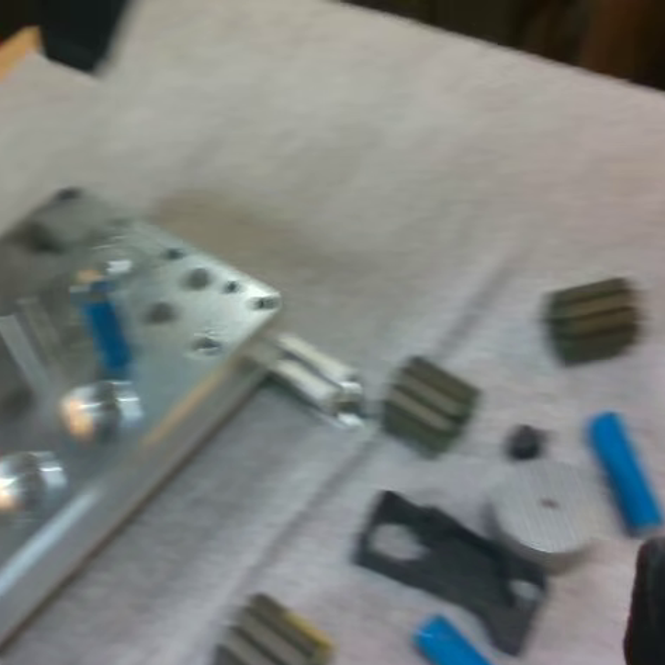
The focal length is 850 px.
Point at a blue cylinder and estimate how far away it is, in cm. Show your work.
Position in the image: (613, 449)
Edge pixels: (608, 480), (640, 466)
Size in the image = sqrt((640 - 608)^2 + (480 - 466)^2) = 35 px
Real size: about 1.6 cm
Depth = focal length * real size / size in the image = 850 * 1.6 / 35 = 38.9 cm
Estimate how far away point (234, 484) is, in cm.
44.4
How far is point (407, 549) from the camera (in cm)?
41.0
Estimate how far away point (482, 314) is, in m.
0.491
